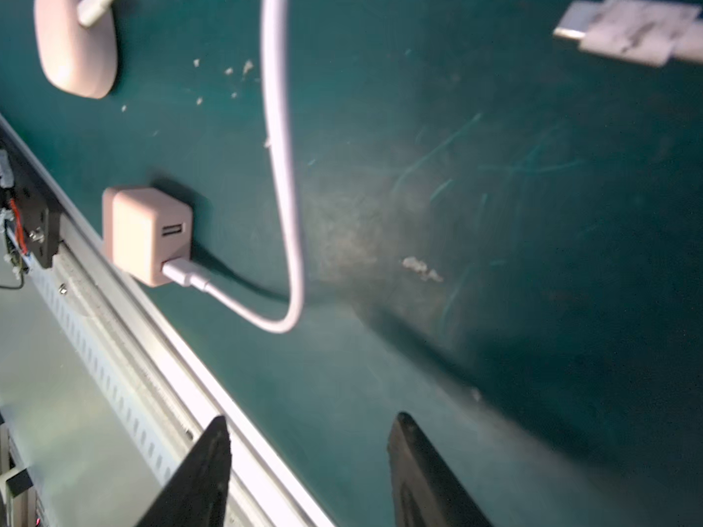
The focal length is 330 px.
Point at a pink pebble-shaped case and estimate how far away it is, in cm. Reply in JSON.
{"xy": [74, 33], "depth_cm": 17.7}
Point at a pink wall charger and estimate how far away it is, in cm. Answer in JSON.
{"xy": [147, 233], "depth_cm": 16.9}
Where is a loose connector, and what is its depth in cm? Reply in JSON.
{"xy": [630, 30], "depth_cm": 7.8}
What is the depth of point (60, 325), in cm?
33.3
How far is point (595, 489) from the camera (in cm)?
9.8
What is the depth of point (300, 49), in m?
0.129
